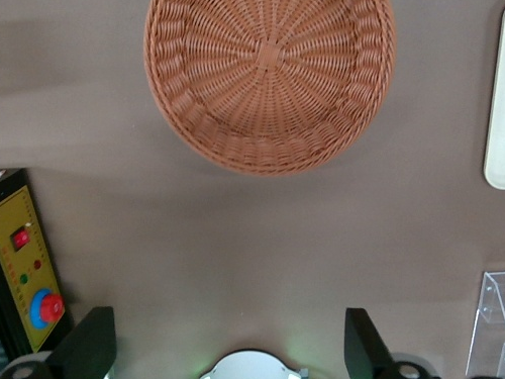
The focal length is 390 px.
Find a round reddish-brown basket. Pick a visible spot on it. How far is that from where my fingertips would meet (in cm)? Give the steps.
Where the fingertips would meet: pixel (233, 313), depth ~ 16.3 cm
Round reddish-brown basket: pixel (270, 33), depth ~ 48.8 cm
Forward = object depth - fingertip depth = 48.8 - 16.3 = 32.5 cm
Right of the fingertips ~ 2.2 cm
Down from the fingertips ~ -24.5 cm
Total distance = sqrt(forward**2 + right**2 + down**2) = sqrt(32.5**2 + 2.2**2 + (-24.5)**2) = 40.8 cm
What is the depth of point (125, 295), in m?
0.662
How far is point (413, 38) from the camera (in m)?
0.500
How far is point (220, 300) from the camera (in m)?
0.663
